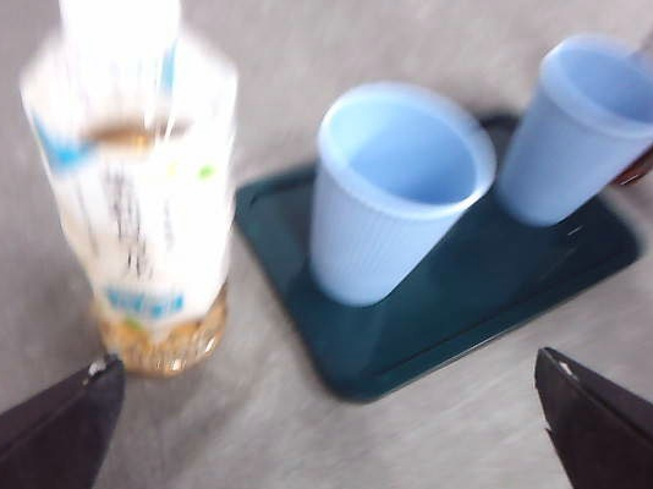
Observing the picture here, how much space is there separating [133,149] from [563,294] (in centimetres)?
31.3

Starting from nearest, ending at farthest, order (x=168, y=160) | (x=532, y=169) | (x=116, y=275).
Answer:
(x=168, y=160) → (x=116, y=275) → (x=532, y=169)

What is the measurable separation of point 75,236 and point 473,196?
0.17 m

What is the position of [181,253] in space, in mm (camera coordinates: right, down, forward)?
(-54, 3, 207)

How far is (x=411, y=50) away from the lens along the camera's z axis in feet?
1.71

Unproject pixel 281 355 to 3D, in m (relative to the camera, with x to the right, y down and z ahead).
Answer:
(-0.026, 0.064, 0.320)

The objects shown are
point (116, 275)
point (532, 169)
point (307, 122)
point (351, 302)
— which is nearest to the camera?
point (116, 275)

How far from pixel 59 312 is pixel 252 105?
0.21m

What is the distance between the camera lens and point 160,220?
18.8 centimetres

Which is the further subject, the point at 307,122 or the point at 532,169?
the point at 307,122

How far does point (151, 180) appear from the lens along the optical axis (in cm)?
17.2

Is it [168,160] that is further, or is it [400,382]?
[400,382]

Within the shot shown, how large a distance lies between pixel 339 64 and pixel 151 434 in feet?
1.13

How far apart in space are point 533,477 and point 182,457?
188 mm

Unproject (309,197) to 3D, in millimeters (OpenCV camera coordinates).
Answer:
(-12, -33, 388)

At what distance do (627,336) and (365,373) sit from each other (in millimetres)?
190

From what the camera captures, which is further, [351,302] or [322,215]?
[351,302]

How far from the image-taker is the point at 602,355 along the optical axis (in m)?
0.36

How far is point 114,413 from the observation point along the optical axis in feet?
0.39

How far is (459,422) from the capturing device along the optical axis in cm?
31.8

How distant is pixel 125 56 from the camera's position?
0.16 m

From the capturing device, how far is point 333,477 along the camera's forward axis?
287mm

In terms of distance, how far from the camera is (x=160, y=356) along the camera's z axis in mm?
281
